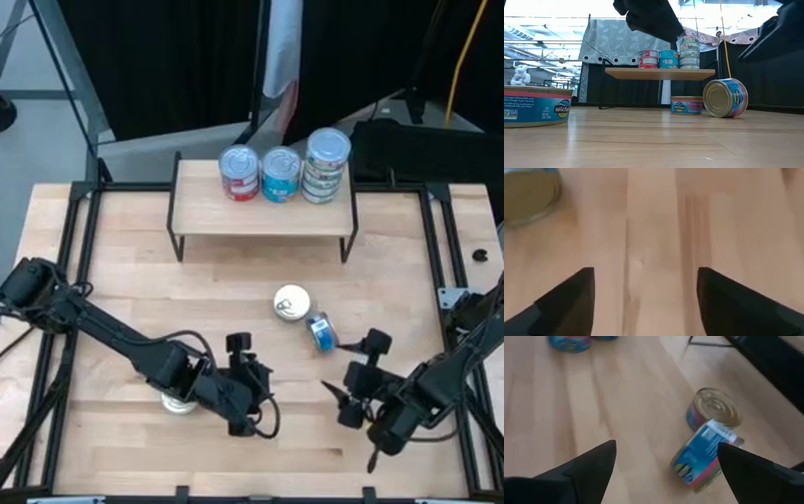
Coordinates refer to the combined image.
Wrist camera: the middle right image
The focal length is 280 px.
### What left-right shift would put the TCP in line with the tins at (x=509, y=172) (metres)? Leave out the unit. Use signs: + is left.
0.090

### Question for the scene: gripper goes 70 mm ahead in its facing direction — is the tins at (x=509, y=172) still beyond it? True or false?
true

